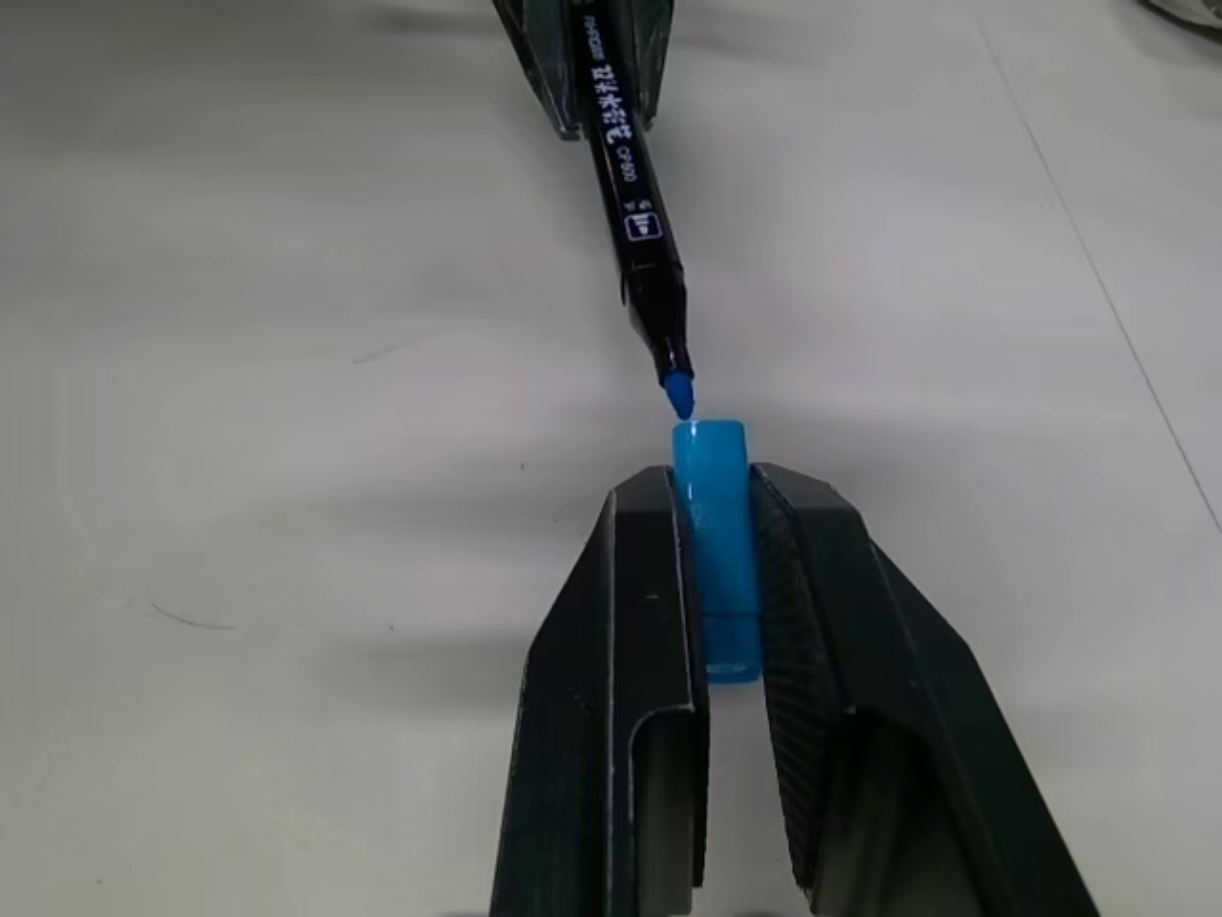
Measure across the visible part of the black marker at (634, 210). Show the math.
Physical size ≈ 1.0 cm
Edges: (608, 217), (660, 205)
Apparent size = √((660 − 608)² + (217 − 205)²) = 53 px
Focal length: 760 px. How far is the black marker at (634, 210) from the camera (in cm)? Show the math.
Depth = focal length × physical size / apparent size = 760 × 1.0 / 53 = 14.3 cm
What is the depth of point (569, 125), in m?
0.161
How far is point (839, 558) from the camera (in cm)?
7.1
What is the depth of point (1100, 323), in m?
0.253
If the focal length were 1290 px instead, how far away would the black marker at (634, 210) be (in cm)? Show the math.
Depth = focal length × physical size / apparent size = 1290 × 1.0 / 53 = 24.3 cm
